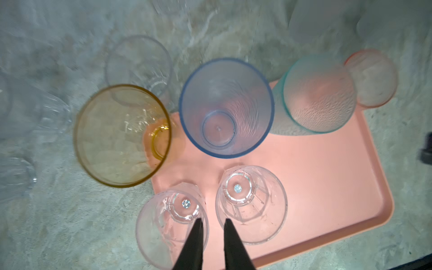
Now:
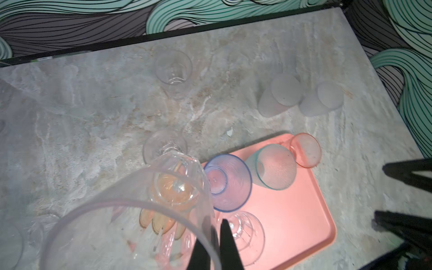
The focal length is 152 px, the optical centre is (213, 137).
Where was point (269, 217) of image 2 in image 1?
[292, 182]
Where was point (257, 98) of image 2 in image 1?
[289, 12]
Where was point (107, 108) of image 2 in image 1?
[77, 28]
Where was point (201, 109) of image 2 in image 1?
[203, 29]
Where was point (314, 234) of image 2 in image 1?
[356, 209]
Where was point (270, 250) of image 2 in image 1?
[290, 223]
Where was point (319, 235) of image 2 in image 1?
[364, 210]
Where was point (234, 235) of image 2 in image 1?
[242, 200]
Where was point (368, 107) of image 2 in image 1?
out of view
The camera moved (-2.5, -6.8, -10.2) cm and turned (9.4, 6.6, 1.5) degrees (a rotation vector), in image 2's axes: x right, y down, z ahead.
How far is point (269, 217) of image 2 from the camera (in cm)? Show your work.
Match in image 1: (292, 182)
Lens distortion: small, but non-square pixels can throw off triangulation
Depth by eye ≈ 36.9 cm
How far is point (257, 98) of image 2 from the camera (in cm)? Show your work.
Match in image 1: (289, 12)
Lens distortion: small, but non-square pixels can throw off triangulation
Depth by eye ≈ 44.0 cm
